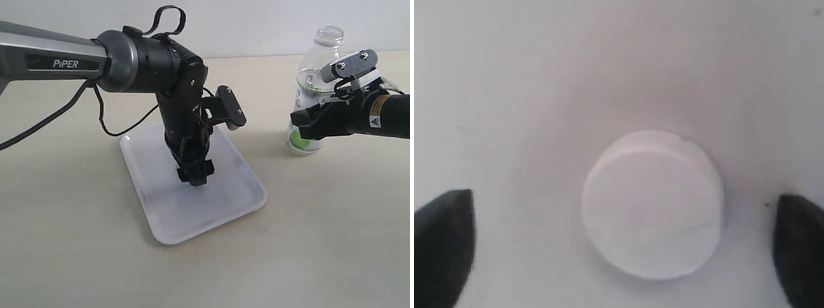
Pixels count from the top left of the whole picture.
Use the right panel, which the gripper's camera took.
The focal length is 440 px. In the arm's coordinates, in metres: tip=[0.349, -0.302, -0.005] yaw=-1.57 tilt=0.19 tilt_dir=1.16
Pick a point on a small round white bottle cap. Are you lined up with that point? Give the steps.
Small round white bottle cap: at (653, 204)
Going straight down, the gripper lands at: (634, 216)
Offset right in the image ≈ 0.006 m
Offset up in the image ≈ 0.005 m
Image right, in the arm's axes = (cos(yaw), sin(yaw)) = (cos(-1.57), sin(-1.57)) = (0.001, -1.000)
Image up, in the arm's axes = (-sin(yaw), cos(yaw)) = (1.000, 0.001)
Move = offset right · image right + offset up · image up = 0.006 · (0.001, -1.000) + 0.005 · (1.000, 0.001) = (0.005, -0.006) m
New position = tip + move = (0.349, -0.302) + (0.005, -0.006) = (0.354, -0.308) m
Length of the move = √(0.005² + (-0.006)²) = 0.008 m
Lined up (within 0.02 m)? 0.008 < 0.02, so yes
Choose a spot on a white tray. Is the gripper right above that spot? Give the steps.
White tray: at (629, 18)
Going straight down, the gripper lands at: (634, 216)
Offset right in the image ≈ -0.003 m
Offset up in the image ≈ 0.054 m
Image right, in the arm's axes = (cos(yaw), sin(yaw)) = (cos(-1.57), sin(-1.57)) = (0.001, -1.000)
Image up, in the arm's axes = (-sin(yaw), cos(yaw)) = (1.000, 0.001)
Move = offset right · image right + offset up · image up = -0.003 · (0.001, -1.000) + 0.054 · (1.000, 0.001) = (0.054, 0.003) m
New position = tip + move = (0.349, -0.302) + (0.054, 0.003) = (0.403, -0.299) m
Length of the move = √(0.054² + 0.003²) = 0.054 m
Lined up (within 0.02 m)? 0.054 ≥ 0.02, so no
